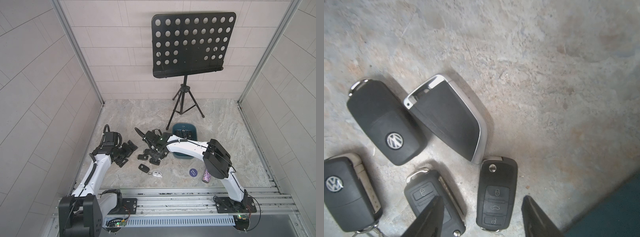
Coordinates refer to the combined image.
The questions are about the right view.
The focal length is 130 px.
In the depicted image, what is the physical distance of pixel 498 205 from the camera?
0.118 metres

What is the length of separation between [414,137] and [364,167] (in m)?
0.066

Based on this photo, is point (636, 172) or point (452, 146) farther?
point (636, 172)

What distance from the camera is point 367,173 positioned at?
0.128 m

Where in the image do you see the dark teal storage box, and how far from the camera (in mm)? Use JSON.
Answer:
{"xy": [635, 201], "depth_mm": 127}

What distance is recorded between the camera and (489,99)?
12.7 cm

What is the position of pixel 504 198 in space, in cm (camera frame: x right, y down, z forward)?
(2.1, 6.7, 11.7)

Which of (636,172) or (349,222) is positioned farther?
(636,172)

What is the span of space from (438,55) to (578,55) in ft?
0.428

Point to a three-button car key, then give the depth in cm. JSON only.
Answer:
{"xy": [496, 194], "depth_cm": 11.7}

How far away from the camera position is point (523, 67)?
12.6 centimetres

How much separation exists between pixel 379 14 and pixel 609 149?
0.247m

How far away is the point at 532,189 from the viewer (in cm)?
13.6

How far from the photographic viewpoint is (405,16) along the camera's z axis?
11.7 centimetres

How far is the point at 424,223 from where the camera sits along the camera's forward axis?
6.6cm

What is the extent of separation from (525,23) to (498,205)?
0.509 ft

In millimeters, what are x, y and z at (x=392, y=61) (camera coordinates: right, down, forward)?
(-80, -47, 120)

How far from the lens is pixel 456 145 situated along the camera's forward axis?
11.6cm
